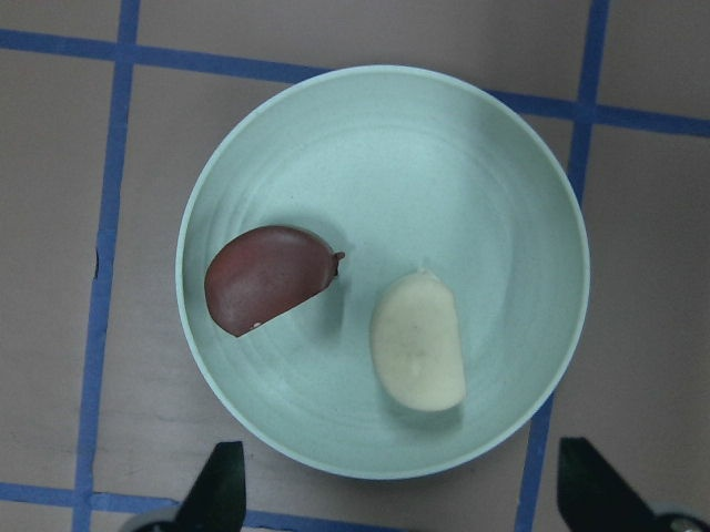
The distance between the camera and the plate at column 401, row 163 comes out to 26.6 centimeters.
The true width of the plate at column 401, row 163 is 19.8 centimeters.
